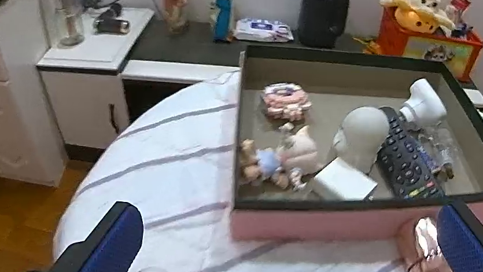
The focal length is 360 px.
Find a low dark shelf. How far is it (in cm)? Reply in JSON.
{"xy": [191, 40], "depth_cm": 116.2}
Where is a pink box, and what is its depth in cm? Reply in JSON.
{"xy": [324, 226], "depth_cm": 28.9}
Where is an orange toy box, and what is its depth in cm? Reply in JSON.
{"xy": [431, 48], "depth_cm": 110.6}
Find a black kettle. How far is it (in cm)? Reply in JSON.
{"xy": [323, 11], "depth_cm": 112.3}
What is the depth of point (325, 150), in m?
0.392
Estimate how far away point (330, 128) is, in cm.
42.0
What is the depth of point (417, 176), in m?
0.342
